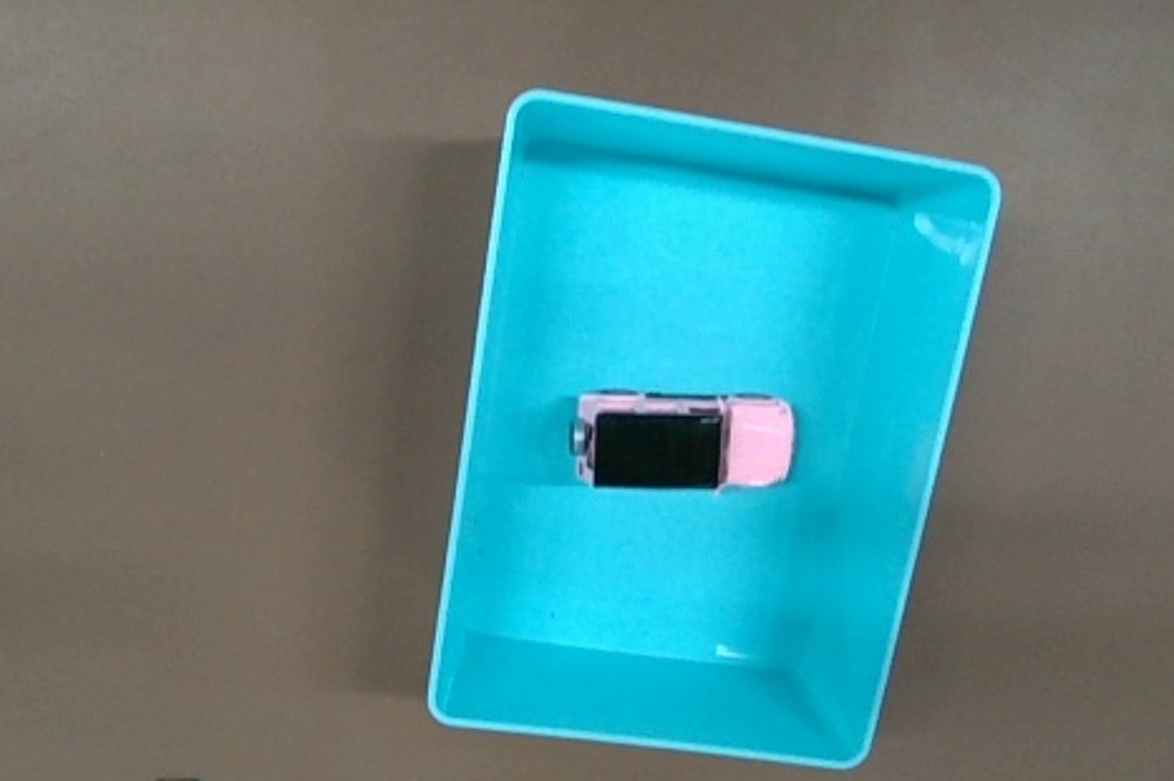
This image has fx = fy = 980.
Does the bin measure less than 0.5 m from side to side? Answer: yes
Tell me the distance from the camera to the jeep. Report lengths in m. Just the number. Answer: 0.544
